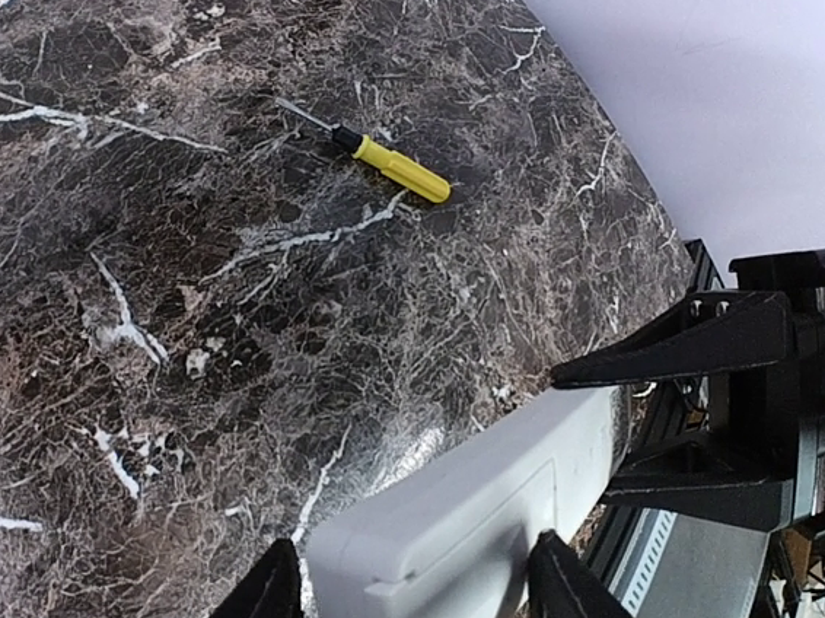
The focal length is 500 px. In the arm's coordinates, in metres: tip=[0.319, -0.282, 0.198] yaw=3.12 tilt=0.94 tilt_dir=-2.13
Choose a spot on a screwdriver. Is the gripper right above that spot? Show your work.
Screwdriver: pixel (398, 168)
Where the gripper would land: (416, 560)
Gap right in the picture ≈ 0.106 m, after correcting for the viewing angle (in raw pixels, the point is left of the landing spot)
Gap up in the picture ≈ 0.224 m
Picture right, in the arm's axes = (cos(yaw), sin(yaw)) = (cos(3.12), sin(3.12)) = (-1.000, 0.022)
Picture up, in the arm's axes = (-sin(yaw), cos(yaw)) = (-0.022, -1.000)
Move = gap right × picture right + gap up × picture up = 0.106 × (-1.000, 0.022) + 0.224 × (-0.022, -1.000) = (-0.111, -0.222) m
New position = tip + move = (0.319, -0.282) + (-0.111, -0.222) = (0.208, -0.504) m
Distance to move = √((-0.111)² + (-0.222)²) = 0.248 m
Lined up (within 0.02 m)? 0.248 ≥ 0.02, so no
